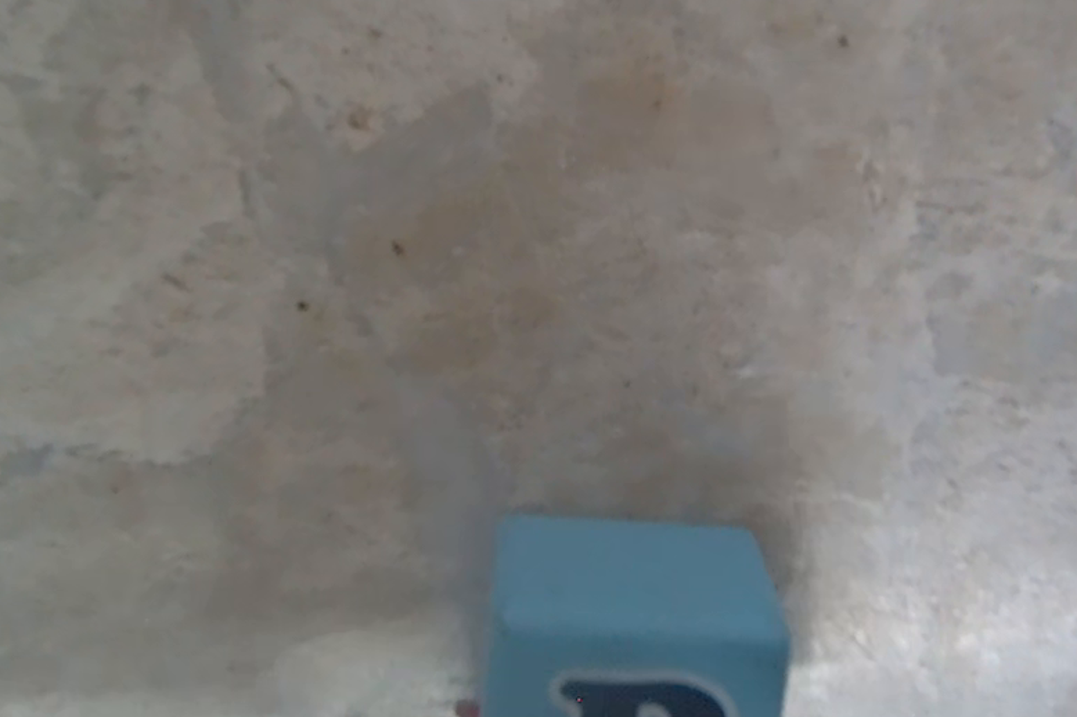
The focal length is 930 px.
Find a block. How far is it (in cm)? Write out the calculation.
Position in the image: (637, 649)
Edges: (483, 693), (781, 711)
Size in pixels = sqrt((781 - 483)^2 + (711 - 693)^2) = 299 px
Real size ≈ 2.7 cm
Depth = focal length * real size / size in pixels = 930 * 2.7 / 299 = 8.4 cm
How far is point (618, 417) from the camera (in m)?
0.096
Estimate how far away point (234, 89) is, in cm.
8.7
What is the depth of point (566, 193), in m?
0.090
